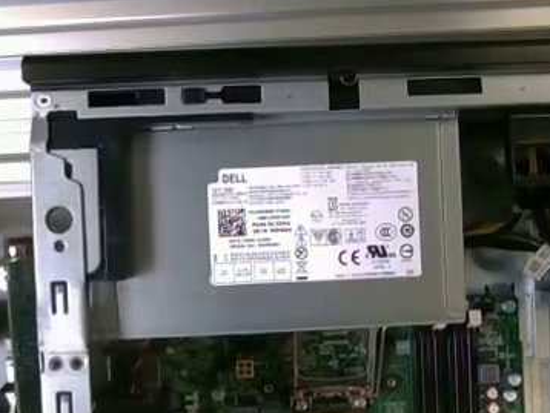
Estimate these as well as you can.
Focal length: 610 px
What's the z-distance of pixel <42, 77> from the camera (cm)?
Estimated at 20.5 cm.
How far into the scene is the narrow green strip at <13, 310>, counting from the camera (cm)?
It's roughly 28.5 cm from the lens.
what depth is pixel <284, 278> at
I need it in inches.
Maybe 8.8 in.
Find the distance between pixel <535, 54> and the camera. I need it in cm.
22.7 cm from the camera.
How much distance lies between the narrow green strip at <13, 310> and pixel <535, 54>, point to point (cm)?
Around 25.1 cm, point to point.
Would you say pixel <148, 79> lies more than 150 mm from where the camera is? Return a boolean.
true
